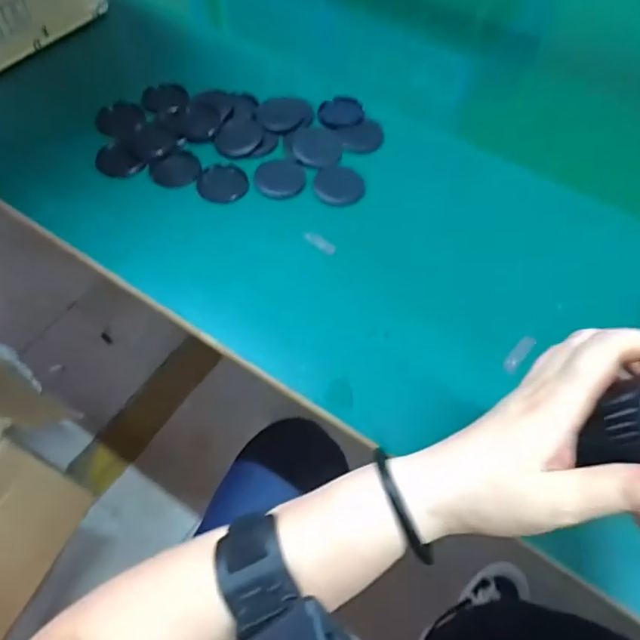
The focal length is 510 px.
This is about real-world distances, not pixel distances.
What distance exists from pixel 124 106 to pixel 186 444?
693 mm

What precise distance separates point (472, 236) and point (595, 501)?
0.320m

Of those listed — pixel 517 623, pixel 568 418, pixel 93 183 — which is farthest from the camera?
pixel 517 623

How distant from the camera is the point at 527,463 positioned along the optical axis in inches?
9.17

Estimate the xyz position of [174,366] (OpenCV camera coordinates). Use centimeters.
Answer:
(-34.0, 10.9, 118.6)

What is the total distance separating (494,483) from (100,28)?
0.703 m

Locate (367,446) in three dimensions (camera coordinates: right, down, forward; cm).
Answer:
(3.6, 9.6, 38.4)

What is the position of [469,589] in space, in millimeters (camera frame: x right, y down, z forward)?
(274, 493, 929)

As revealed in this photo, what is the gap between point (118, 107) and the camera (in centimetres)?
55.9

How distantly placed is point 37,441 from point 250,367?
863 millimetres

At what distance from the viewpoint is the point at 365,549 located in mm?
248

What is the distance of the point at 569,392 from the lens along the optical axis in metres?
0.235

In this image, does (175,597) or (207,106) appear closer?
(175,597)

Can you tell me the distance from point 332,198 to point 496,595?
2.623ft

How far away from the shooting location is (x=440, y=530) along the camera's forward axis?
0.795ft

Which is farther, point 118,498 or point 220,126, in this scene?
point 118,498

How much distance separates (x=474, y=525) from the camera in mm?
238

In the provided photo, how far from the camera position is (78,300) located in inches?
54.26

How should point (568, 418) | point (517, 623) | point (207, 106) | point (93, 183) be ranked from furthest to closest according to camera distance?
point (517, 623), point (207, 106), point (93, 183), point (568, 418)

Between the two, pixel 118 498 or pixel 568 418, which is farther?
pixel 118 498

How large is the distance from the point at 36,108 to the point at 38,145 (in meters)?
0.066

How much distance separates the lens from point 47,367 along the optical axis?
1.192 metres

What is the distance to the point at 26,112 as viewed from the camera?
0.556 metres
